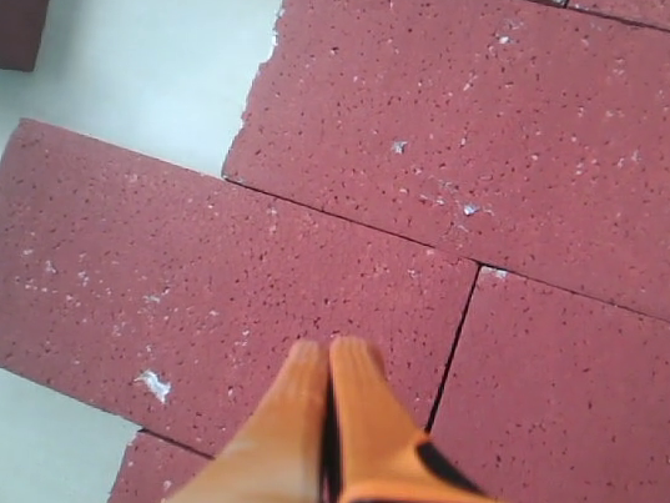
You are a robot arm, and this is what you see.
Does pixel [510, 266] or pixel [312, 424] sit farther from the camera?
pixel [510, 266]
Does this frame include the back-row brick? Write 1 for yes and 0 for no.
1
